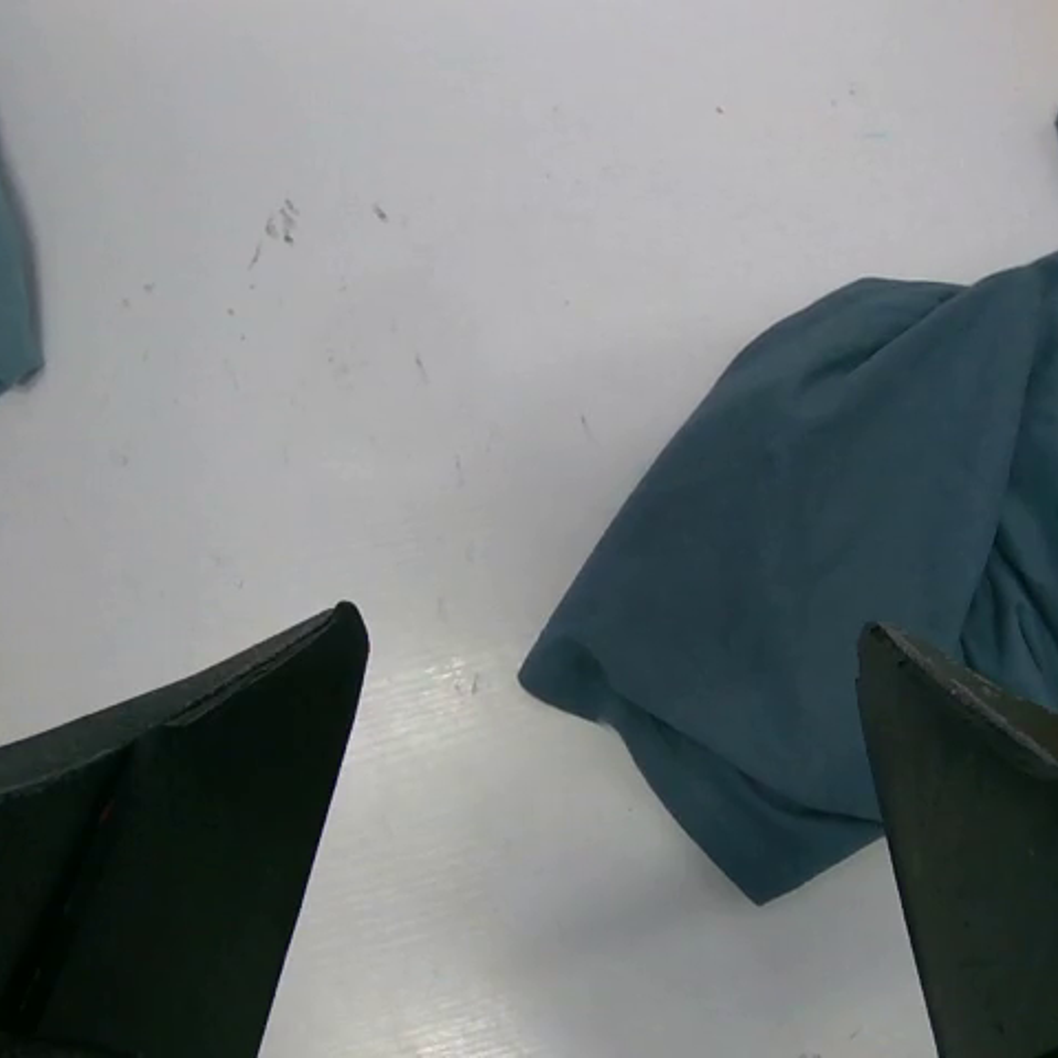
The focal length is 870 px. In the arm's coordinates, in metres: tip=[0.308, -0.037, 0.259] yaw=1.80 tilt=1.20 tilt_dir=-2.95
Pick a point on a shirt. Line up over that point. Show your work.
Shirt: pixel (607, 640)
Spot straight below the gripper: (573, 745)
Offset right in the image ≈ 0.014 m
Offset up in the image ≈ 0.046 m
Image right, in the arm's axes = (cos(yaw), sin(yaw)) = (cos(1.80), sin(1.80)) = (-0.227, 0.974)
Image up, in the arm's axes = (-sin(yaw), cos(yaw)) = (-0.974, -0.227)
Move = offset right × image right + offset up × image up = 0.014 × (-0.227, 0.974) + 0.046 × (-0.974, -0.227) = (-0.048, 0.003) m
Target = tip + move = (0.308, -0.037) + (-0.048, 0.003) = (0.260, -0.034) m
Distance to move = √((-0.048)² + 0.003²) = 0.048 m
Lined up before the move (within 0.02 m)? 0.048 ≥ 0.02, so no
